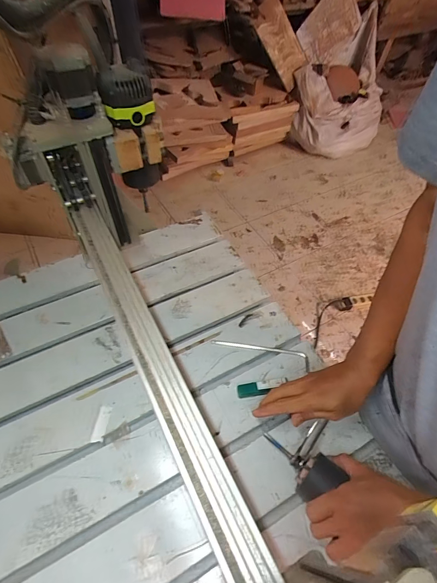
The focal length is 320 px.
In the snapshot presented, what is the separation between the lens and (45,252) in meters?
1.739

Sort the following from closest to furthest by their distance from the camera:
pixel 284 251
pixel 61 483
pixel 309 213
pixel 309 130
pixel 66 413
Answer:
1. pixel 61 483
2. pixel 66 413
3. pixel 284 251
4. pixel 309 213
5. pixel 309 130

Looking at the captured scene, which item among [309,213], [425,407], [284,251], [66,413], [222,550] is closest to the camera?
[222,550]

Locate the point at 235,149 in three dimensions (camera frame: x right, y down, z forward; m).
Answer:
(0.114, -0.969, 2.185)

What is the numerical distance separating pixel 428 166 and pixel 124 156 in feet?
1.251

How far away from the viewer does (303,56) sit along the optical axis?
2.130m

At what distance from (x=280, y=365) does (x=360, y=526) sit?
0.858ft

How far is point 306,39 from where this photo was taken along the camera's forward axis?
2083 millimetres

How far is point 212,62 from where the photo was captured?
79.61 inches

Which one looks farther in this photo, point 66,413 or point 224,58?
point 224,58

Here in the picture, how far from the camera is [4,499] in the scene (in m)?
0.446

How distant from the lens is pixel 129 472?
47.5 centimetres

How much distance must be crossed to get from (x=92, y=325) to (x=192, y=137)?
64.56 inches

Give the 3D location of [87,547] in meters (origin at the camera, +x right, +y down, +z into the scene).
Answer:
(-0.172, 0.336, 0.421)

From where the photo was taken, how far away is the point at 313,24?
81.64 inches

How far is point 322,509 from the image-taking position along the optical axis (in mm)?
400

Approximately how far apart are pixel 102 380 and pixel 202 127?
1780 millimetres

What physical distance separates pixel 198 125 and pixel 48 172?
167.0 centimetres

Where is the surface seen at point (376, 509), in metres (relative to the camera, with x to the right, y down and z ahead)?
(0.184, 0.254, 0.373)

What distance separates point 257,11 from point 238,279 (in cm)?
191.2

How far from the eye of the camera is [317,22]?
2073 mm

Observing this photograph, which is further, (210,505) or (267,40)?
(267,40)

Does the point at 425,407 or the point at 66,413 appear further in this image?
the point at 66,413
